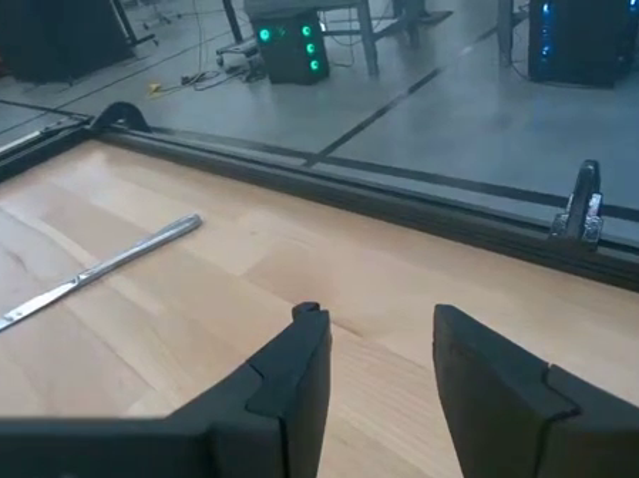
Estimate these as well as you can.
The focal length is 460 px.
Could you work out how far sideways the hand must move to line up with the knife? Roughly is fine. Tell me briefly. Answer: About 231 millimeters to the left.
How much farther forward along the gripper's axis is the knife than the fingertips? Roughly is fine. Tell me briefly. Answer: Looks like 252 millimeters.
